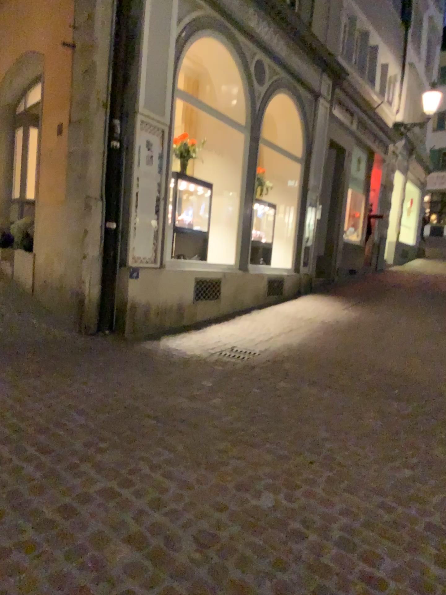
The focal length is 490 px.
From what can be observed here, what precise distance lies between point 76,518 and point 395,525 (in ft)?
4.60

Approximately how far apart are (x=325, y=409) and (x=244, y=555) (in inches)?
68.6

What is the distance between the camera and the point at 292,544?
6.54 feet

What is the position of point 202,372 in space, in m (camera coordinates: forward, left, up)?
(4.13, 0.17, -0.68)

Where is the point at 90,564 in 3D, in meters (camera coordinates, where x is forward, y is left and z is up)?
(1.73, 0.46, -0.97)

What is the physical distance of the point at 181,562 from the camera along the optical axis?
181 cm

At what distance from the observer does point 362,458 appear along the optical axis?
9.23 ft

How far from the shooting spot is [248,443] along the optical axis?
282 cm

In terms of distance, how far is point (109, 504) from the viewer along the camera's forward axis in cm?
209

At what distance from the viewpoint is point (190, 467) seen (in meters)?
2.48

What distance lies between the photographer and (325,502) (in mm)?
2322

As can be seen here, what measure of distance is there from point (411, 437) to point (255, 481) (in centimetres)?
130

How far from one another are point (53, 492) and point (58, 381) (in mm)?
1453

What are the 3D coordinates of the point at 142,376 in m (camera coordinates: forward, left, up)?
(3.83, 0.63, -0.67)

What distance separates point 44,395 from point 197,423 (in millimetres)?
1036

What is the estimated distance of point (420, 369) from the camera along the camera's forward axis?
4750 millimetres

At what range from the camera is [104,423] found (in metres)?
2.88
